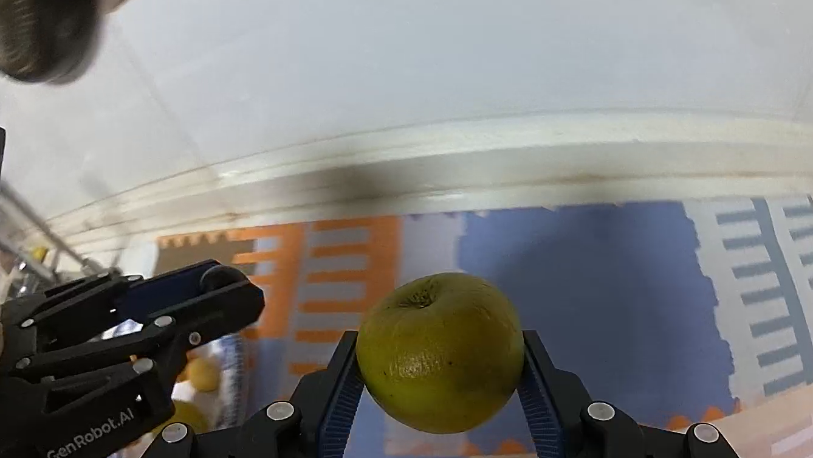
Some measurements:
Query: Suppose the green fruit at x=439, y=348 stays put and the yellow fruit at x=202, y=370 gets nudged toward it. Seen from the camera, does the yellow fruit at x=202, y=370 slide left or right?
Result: right
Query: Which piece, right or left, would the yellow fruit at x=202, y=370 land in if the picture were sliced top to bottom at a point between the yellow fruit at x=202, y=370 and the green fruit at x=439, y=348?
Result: left
